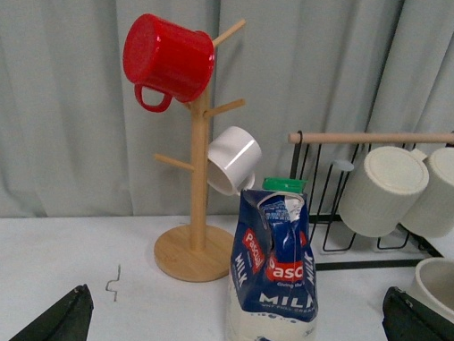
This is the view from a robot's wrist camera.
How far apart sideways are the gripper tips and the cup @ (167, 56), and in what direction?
left 1.4 in
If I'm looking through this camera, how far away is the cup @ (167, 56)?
12.9 in
